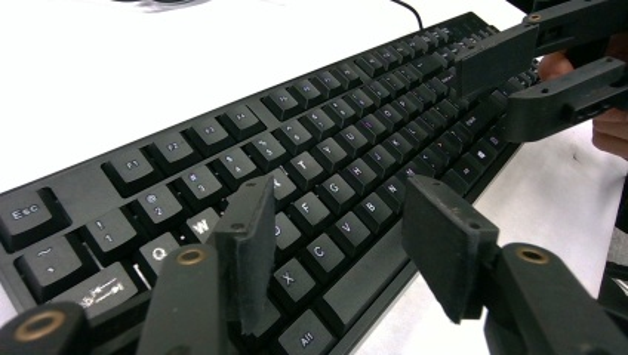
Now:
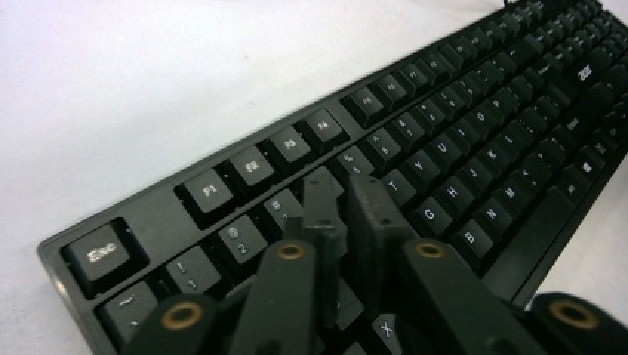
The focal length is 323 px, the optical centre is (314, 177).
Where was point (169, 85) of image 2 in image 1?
[109, 89]
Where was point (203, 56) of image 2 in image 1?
[143, 67]
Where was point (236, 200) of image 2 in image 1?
[156, 173]
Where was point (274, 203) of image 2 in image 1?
[191, 176]
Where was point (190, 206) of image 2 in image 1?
[114, 178]
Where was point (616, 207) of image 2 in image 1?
[515, 191]
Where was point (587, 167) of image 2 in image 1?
[481, 155]
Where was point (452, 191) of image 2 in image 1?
[357, 170]
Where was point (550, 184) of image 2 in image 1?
[448, 167]
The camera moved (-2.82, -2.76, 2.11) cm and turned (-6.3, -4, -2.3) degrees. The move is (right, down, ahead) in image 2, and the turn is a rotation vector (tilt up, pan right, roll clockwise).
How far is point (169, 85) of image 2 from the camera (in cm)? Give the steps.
Same point in image 1: (109, 89)
Lens distortion: small
With the camera's turn undone = (109, 89) rotated by (6.3, 4, 2.3) degrees = (137, 46)
Parallax in y = 46 - 85 = -39 px
Pixels from centre = 46 - 177 = -131 px
Depth = (focal length · move down - pixels from centre · move ahead) / parallax = (323 · (-2.76) - (-131) · 2.11) / (-39) = (-891.48 - (-276.41)) / (-39) = -615.07 / (-39) = 15.8 cm
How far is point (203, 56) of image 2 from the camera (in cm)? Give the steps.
Same point in image 1: (143, 67)
Lens distortion: small
With the camera's turn undone = (143, 67) rotated by (6.3, 4, 2.3) degrees = (169, 24)
Parallax in x = 169 - 203 = -34 px
Pixels from centre = 169 - 314 = -145 px
Depth = (focal length · move right - pixels from centre · move ahead) / parallax = (323 · (-2.82) - (-145) · 2.11) / (-34) = (-910.86 - (-305.95)) / (-34) = -604.91 / (-34) = 17.8 cm
